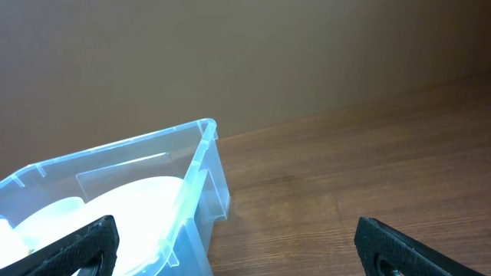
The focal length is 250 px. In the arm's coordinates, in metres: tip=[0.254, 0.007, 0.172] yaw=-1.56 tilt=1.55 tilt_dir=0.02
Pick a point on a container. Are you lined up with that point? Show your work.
Container: pixel (147, 179)
Going straight down, the gripper lands: below the picture
Error right in the picture: about -0.197 m
Error up in the picture: about 0.262 m
Picture right, in the arm's axes = (cos(yaw), sin(yaw)) = (cos(-1.56), sin(-1.56)) = (0.011, -1.000)
Picture up, in the arm's axes = (-sin(yaw), cos(yaw)) = (1.000, 0.011)
Move = error right * picture right + error up * picture up = -0.197 * (0.011, -1.000) + 0.262 * (1.000, 0.011) = (0.260, 0.200) m
Goal = tip + move = (0.254, 0.007) + (0.260, 0.200) = (0.514, 0.207) m
Length of the move = sqrt(0.260^2 + 0.200^2) = 0.328 m
Lined up (within 0.02 m)? 0.328 >= 0.02, so no
